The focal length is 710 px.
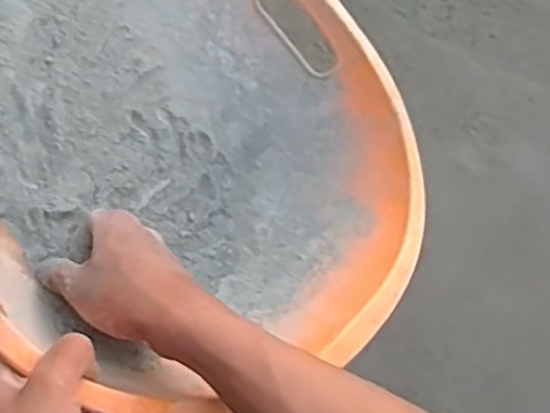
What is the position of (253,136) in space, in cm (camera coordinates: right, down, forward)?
(-2.2, -6.3, 64.2)

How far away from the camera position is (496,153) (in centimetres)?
110.0

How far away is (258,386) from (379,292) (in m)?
0.187

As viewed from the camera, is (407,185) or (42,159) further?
(407,185)

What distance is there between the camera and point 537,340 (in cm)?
98.9

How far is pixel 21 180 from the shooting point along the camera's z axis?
489 mm

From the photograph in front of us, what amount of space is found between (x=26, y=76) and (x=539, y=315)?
0.753 meters

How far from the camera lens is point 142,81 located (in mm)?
585

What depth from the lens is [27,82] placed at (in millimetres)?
496

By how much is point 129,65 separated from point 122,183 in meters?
0.099

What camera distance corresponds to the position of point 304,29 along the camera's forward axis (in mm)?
627

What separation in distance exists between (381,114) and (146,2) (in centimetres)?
21.5

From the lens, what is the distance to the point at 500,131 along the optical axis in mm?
1118

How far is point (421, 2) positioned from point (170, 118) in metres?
0.722

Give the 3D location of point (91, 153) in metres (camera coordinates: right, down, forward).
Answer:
(-0.142, -0.041, 0.536)

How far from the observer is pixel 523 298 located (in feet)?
3.314

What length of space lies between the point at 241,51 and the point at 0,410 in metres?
0.396

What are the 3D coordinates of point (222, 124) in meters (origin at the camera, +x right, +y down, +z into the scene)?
(-0.049, -0.073, 0.636)

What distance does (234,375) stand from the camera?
1.200 ft
